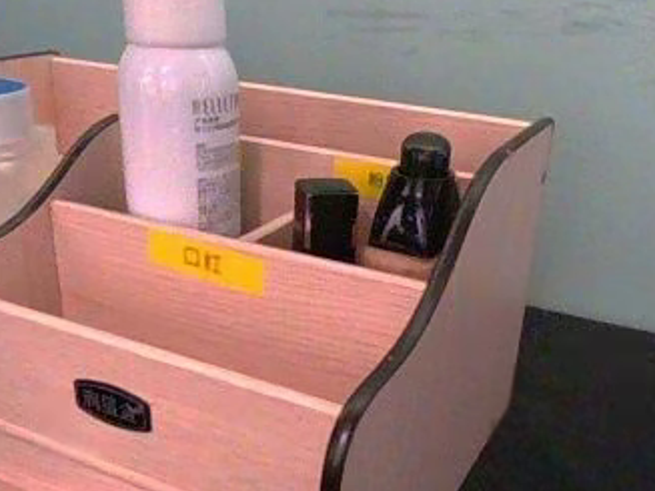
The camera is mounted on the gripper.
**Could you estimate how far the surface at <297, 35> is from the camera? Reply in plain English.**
I'd estimate 20.1 inches.

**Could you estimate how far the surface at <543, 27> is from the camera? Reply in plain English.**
I'd estimate 17.4 inches.

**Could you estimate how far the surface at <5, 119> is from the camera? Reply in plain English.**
I'd estimate 12.7 inches.

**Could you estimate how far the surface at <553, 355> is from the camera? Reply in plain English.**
I'd estimate 16.9 inches.

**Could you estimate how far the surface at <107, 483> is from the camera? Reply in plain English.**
I'd estimate 10.5 inches.

